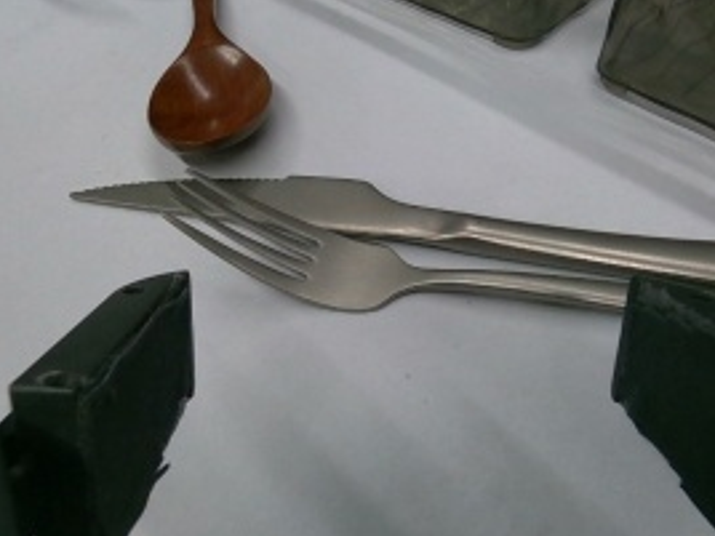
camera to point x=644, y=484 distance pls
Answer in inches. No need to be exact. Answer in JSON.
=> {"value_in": 5}
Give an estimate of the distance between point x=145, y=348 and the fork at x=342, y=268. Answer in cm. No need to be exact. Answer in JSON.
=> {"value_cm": 9}
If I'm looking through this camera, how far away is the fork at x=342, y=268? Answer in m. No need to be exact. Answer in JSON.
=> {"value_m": 0.15}
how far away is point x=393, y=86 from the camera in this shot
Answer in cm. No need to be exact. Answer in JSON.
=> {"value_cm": 20}
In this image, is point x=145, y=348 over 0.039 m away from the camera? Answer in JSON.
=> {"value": true}
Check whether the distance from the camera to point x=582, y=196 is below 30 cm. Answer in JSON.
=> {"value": true}
